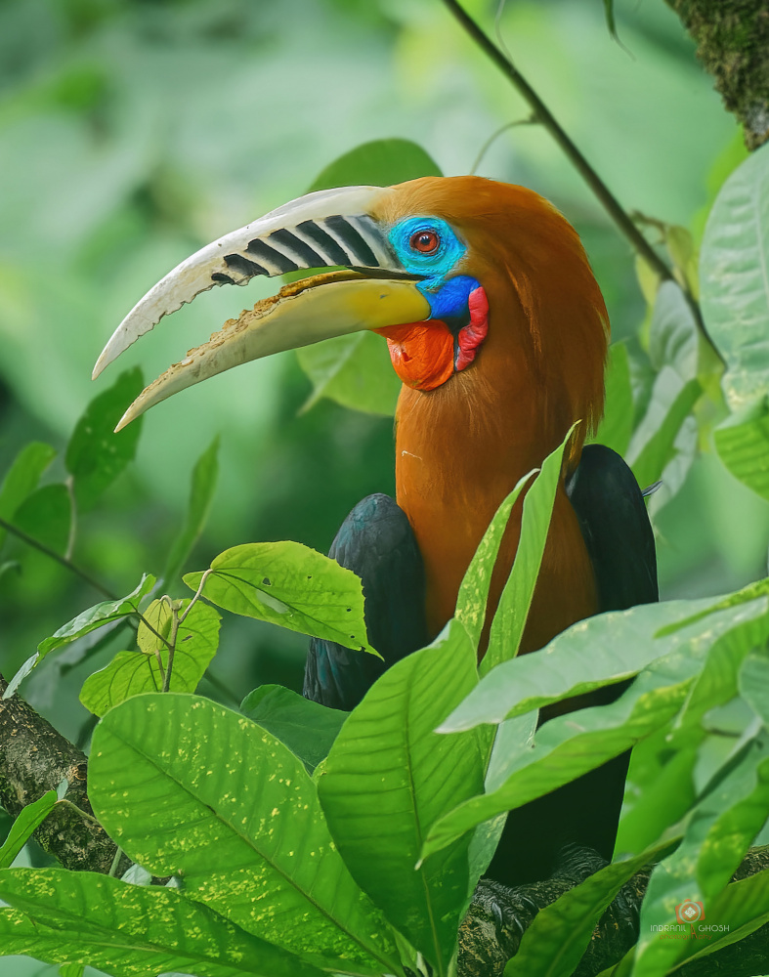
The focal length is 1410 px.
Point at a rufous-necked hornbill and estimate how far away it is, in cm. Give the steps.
Pixel: (455, 426)
Edges: (353, 187), (612, 846)
Apparent size = √((612 − 353)² + (846 − 187)²) = 708 px
Physical size ≈ 50.0 cm
Distance = focal length × physical size ÷ apparent size = 1410 × 50.0 ÷ 708 = 99.6 cm
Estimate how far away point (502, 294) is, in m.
0.991
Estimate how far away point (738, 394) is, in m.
0.630
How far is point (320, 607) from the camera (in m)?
0.712
